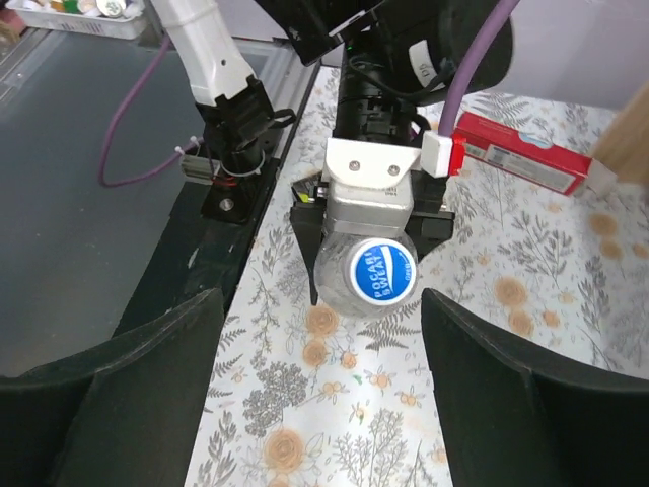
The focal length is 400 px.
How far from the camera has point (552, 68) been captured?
681mm

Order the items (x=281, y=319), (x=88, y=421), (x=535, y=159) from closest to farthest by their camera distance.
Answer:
1. (x=88, y=421)
2. (x=281, y=319)
3. (x=535, y=159)

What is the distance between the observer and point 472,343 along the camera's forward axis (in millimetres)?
97

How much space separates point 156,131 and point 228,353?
1.292 ft

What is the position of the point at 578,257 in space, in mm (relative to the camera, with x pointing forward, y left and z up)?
(521, -335, -12)

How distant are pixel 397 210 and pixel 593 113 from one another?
2.137ft

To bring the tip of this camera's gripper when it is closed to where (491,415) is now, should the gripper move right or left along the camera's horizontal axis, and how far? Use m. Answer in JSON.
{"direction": "right", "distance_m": 0.038}

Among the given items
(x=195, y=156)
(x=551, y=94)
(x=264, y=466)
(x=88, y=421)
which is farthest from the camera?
(x=551, y=94)

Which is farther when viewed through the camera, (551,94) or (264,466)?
(551,94)

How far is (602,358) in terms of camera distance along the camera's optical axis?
45.5cm

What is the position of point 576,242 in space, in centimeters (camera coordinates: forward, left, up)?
(53.2, -33.9, 0.7)

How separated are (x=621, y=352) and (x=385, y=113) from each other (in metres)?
0.415

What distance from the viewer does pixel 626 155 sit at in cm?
54.0

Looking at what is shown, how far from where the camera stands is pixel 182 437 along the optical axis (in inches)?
4.26

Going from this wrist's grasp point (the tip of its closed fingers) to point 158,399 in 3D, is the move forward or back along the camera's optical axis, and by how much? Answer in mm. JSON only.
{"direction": "back", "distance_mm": 56}

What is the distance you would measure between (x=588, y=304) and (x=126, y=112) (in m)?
0.747

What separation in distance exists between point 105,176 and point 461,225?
1.732ft

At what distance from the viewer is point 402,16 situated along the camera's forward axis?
227 millimetres

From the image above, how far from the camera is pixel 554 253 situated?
52.4cm

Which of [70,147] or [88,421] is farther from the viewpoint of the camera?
[70,147]

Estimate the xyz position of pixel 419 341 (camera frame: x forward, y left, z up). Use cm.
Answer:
(46.7, -11.1, -11.0)

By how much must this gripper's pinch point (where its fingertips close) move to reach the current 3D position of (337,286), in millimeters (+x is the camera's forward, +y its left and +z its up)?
(67, -8, -2)

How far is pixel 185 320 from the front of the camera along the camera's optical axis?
11.1 centimetres

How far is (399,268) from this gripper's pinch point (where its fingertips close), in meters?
0.044

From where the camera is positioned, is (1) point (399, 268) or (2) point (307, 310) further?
(2) point (307, 310)

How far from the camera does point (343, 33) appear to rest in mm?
256

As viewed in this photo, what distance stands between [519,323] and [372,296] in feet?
1.234
